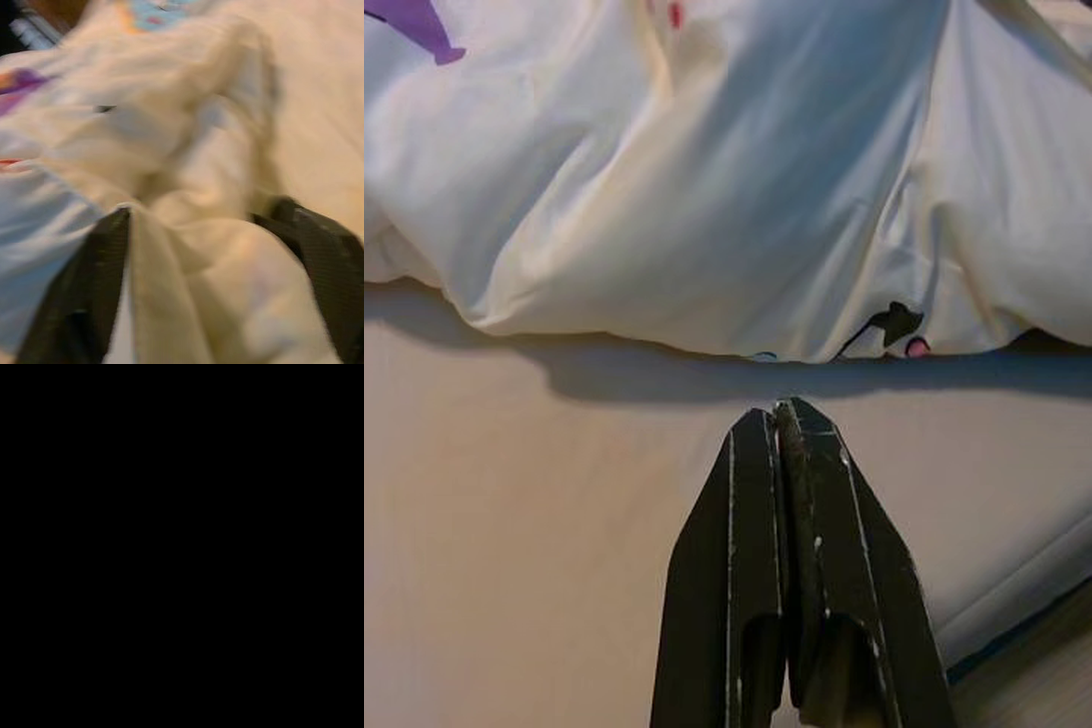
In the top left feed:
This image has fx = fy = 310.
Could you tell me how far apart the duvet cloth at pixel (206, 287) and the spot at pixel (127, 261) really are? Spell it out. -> Thirty-six millimetres.
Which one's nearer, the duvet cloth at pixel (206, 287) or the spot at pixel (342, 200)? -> The duvet cloth at pixel (206, 287).
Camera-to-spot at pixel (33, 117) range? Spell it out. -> One hundred eighty millimetres.
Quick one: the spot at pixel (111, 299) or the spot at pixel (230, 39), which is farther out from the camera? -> The spot at pixel (230, 39).
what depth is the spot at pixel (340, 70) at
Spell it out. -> Two hundred thirty-one millimetres.
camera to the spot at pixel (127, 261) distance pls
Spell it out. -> One hundred millimetres.
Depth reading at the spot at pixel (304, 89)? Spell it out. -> Two hundred thirty-six millimetres.
